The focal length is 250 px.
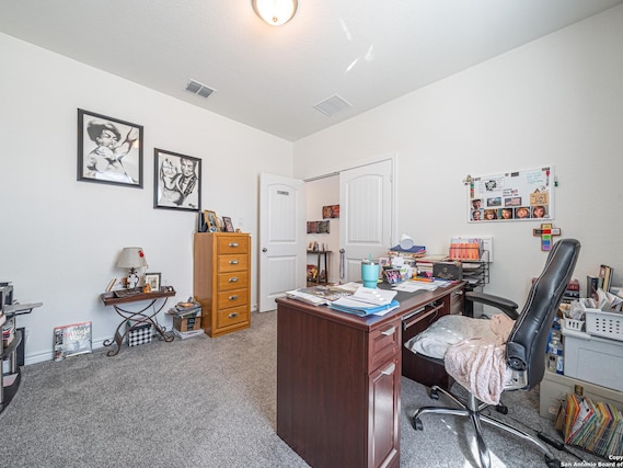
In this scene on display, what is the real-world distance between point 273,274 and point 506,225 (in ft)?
9.34

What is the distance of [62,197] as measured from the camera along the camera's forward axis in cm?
221

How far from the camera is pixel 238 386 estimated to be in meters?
1.80

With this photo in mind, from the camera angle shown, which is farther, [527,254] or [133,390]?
[527,254]

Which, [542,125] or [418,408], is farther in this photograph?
[542,125]

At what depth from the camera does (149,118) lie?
2.72m

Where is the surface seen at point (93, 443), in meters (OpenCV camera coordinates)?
(-1.15, 1.10, 1.27)

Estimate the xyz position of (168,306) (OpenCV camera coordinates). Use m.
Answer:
(-1.70, 0.85, 2.85)

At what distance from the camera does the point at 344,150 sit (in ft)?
11.5

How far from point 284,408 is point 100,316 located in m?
2.27

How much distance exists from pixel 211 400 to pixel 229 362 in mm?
517

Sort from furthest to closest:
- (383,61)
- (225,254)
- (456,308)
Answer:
(225,254)
(383,61)
(456,308)

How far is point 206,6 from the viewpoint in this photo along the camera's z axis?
5.64 ft

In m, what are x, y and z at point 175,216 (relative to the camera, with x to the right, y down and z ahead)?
(-1.65, -0.21, 2.93)

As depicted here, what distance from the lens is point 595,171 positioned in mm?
1884

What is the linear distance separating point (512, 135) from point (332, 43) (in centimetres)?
175

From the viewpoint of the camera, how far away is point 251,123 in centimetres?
355

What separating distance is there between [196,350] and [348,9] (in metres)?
3.12

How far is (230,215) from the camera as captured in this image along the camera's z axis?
345cm

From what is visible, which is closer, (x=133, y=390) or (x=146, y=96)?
(x=133, y=390)

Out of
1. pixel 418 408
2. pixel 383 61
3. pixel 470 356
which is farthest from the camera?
pixel 383 61

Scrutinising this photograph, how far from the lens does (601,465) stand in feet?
3.97

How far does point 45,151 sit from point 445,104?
3.82 m
